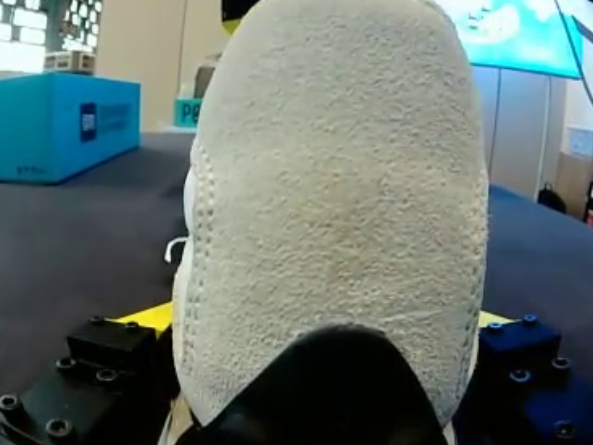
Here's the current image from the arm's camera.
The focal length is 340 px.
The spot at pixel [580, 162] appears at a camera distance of 2.04 m.
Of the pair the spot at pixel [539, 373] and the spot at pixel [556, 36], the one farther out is the spot at pixel [556, 36].
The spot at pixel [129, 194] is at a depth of 0.35 m.
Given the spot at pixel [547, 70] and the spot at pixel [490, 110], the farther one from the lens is the spot at pixel [490, 110].
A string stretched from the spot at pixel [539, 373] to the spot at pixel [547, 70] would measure 1.97 m.
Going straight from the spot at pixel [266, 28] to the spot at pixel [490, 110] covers 2.65 m.
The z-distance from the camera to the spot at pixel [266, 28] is 0.06 m.
